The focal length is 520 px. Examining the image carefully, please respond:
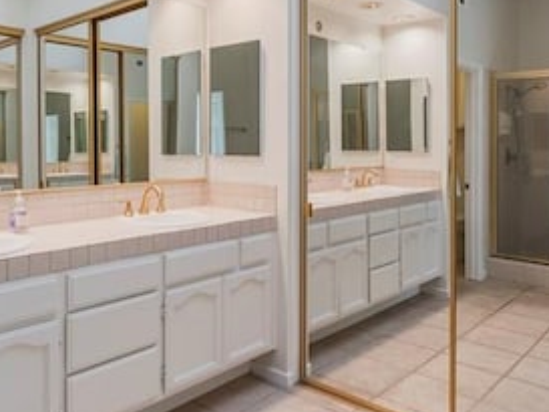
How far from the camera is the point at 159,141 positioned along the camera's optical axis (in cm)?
308

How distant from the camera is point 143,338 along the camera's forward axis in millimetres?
2248

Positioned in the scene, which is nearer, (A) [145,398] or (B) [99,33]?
(A) [145,398]

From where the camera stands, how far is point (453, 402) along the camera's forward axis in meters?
2.49

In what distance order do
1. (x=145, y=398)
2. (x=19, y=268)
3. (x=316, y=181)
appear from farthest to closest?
(x=316, y=181)
(x=145, y=398)
(x=19, y=268)

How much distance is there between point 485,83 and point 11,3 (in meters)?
2.42

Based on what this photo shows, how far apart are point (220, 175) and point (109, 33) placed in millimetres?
1062

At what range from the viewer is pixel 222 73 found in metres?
3.08

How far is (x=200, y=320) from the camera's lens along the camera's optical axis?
250 centimetres

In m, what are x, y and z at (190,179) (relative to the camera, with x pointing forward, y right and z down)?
(3.17, -0.54, -0.18)

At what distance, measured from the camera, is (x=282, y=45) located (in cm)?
276

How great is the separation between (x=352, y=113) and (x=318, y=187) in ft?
2.12

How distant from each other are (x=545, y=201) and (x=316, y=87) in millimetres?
1389

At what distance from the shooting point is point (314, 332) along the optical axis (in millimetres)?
3225

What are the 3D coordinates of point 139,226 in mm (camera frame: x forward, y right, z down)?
(2491, -663, 84)

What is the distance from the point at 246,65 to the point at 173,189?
0.86 m

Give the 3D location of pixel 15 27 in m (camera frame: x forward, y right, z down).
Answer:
(2.37, -1.28, -0.89)

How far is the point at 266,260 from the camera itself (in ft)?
9.33

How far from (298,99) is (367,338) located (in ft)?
5.42

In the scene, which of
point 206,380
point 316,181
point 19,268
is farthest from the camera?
point 316,181

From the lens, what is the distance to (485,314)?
2.91m

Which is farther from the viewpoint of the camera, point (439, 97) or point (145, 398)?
point (439, 97)
